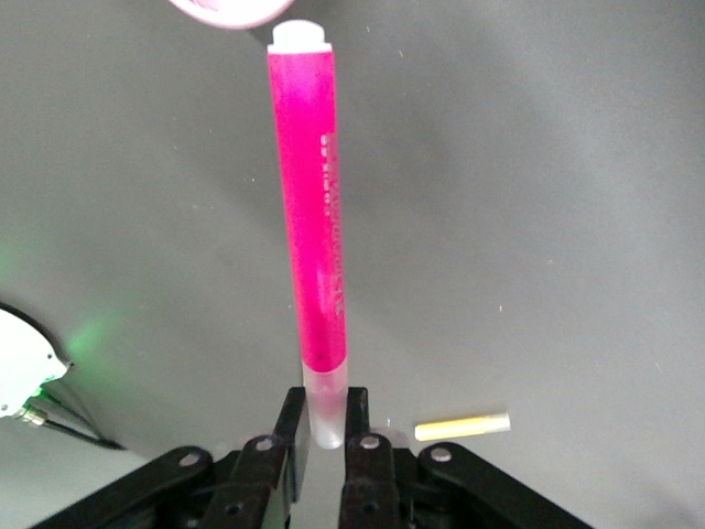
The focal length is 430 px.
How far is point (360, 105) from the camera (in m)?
0.316
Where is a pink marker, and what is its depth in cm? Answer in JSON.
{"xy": [302, 65], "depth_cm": 8.1}
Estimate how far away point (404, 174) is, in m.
0.348
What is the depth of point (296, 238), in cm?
10.1
